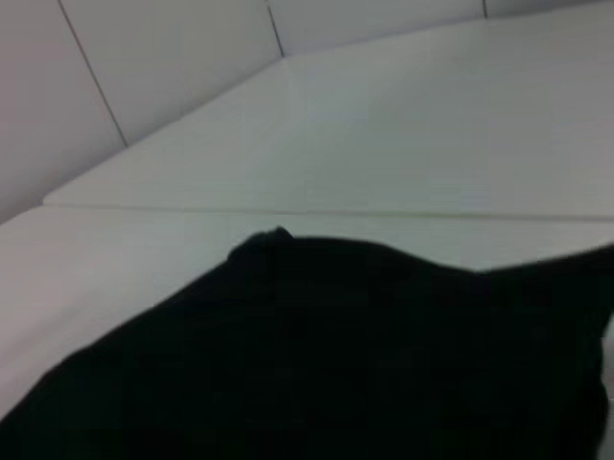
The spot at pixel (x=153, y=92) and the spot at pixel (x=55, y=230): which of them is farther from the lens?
The spot at pixel (x=153, y=92).
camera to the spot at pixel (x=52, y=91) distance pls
812 mm.
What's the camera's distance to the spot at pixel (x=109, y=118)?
882 mm.
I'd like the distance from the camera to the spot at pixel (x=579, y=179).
393 mm.
